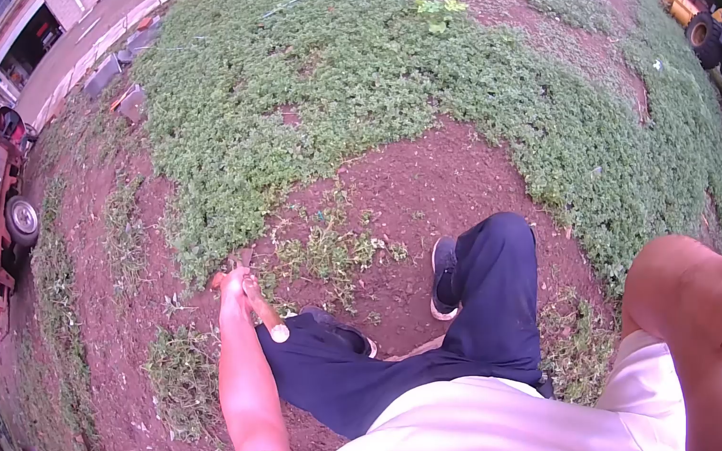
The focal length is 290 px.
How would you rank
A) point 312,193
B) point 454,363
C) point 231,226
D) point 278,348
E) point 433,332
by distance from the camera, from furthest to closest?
point 312,193, point 231,226, point 433,332, point 454,363, point 278,348

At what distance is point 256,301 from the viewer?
416 millimetres

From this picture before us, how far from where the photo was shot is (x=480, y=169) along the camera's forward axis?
107.5 centimetres

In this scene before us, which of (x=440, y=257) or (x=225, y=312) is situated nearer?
(x=225, y=312)

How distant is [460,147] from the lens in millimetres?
1129

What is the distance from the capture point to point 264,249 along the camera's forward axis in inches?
41.05

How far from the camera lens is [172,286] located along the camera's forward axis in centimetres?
106.4

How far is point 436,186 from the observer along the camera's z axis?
1.06 metres

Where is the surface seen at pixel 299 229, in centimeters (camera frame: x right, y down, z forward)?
(-22.4, 1.5, 104.3)

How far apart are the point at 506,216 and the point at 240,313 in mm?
519

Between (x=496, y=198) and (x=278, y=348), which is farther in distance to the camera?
(x=496, y=198)

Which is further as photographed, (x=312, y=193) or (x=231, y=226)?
(x=312, y=193)

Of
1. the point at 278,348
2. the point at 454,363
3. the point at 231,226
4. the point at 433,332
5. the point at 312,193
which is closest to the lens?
the point at 278,348

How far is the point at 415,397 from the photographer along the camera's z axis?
40.0 centimetres

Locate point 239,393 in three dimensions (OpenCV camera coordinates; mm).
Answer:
(-180, 241, 345)

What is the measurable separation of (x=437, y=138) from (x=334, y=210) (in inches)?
20.48

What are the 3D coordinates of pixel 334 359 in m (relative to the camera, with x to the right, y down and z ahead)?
(-0.053, 0.244, 0.493)

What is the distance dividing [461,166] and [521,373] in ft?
2.72

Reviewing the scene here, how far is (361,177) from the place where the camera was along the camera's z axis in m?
1.09

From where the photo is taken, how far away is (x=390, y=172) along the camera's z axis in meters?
1.08

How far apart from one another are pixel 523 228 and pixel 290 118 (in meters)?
1.12

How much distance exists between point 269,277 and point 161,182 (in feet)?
2.81

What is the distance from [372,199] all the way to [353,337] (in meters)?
0.49
